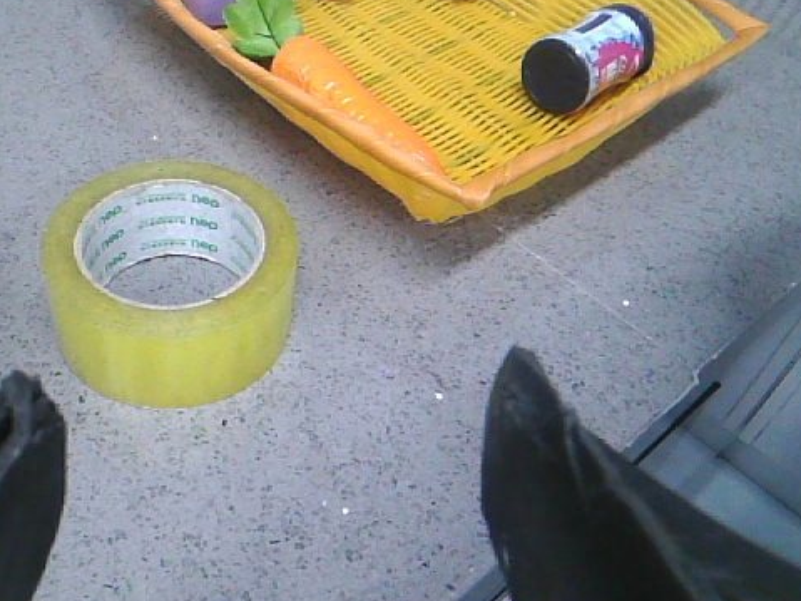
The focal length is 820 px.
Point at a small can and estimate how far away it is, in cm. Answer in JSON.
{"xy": [587, 57], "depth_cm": 47.7}
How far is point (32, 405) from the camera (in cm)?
9.7
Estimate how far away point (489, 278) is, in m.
0.416
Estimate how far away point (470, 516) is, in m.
0.324
